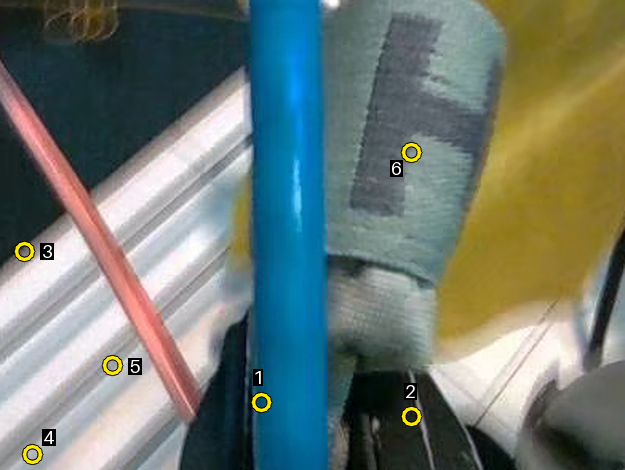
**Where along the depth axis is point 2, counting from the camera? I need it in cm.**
7.6

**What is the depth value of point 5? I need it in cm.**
80.5

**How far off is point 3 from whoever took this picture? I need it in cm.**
84.7

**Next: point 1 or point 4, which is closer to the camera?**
point 1

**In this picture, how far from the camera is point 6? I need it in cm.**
7.4

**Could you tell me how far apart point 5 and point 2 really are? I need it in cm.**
79.0

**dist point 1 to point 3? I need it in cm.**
87.7

